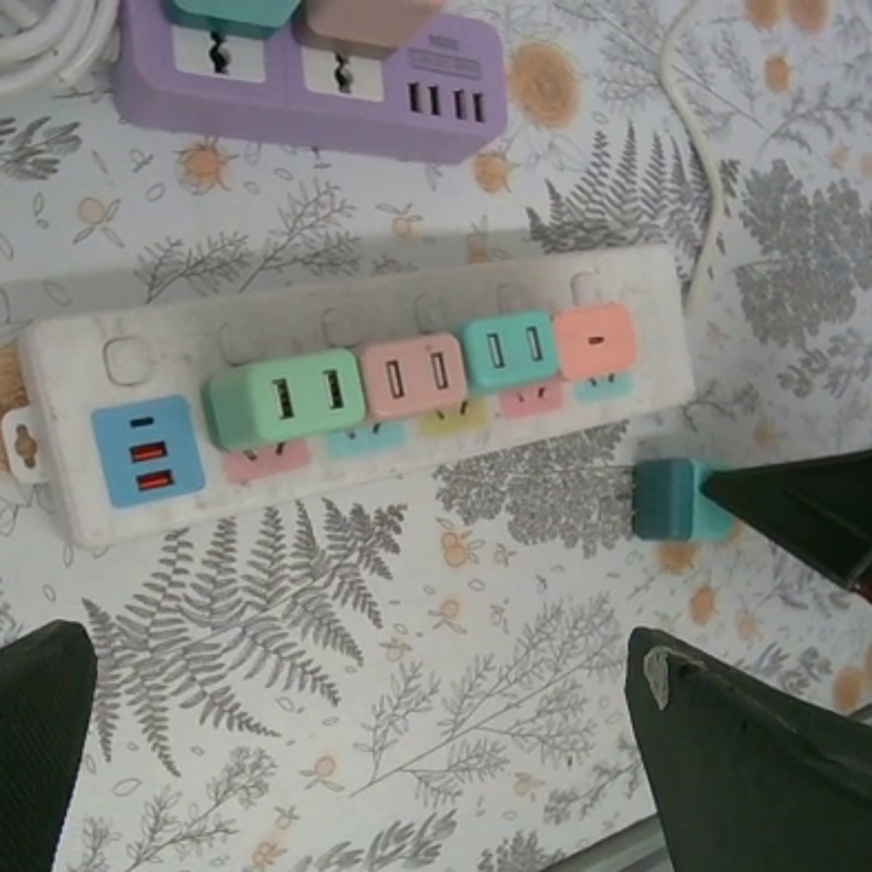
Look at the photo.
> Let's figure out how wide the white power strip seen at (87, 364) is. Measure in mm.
Best guess: 77 millimetres.
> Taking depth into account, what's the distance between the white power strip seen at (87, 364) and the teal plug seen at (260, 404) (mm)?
It's about 65 millimetres.
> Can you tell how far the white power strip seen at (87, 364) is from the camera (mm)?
Close to 288 millimetres.
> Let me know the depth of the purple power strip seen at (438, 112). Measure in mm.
Depth: 352 millimetres.
